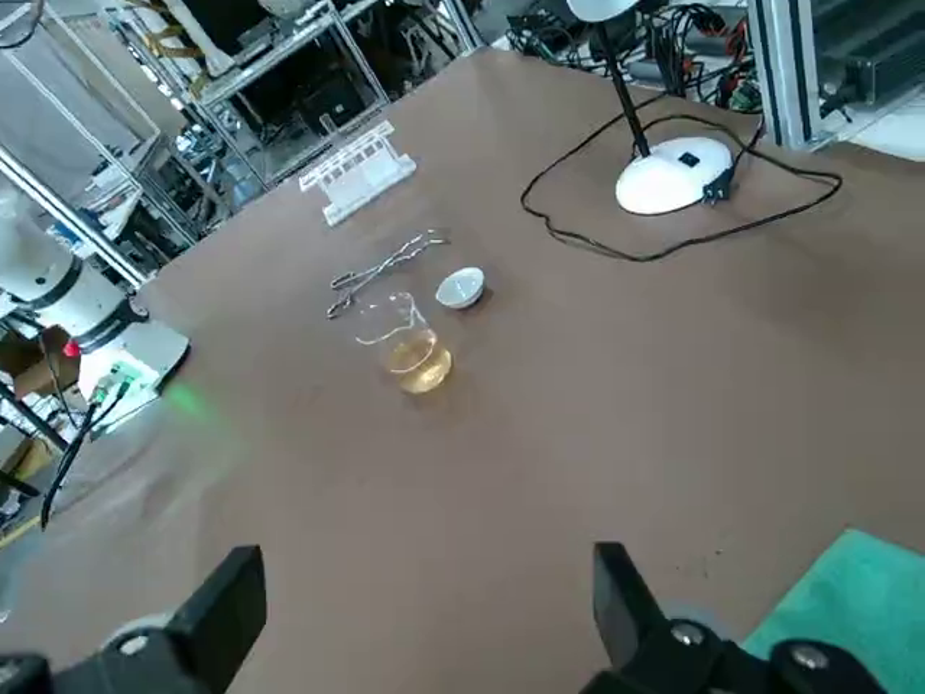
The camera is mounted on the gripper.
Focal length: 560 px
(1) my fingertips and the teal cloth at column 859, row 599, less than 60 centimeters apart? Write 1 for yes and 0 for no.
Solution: 1
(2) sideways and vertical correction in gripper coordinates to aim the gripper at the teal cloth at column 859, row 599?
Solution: right by 23.2 centimeters, down by 10.5 centimeters
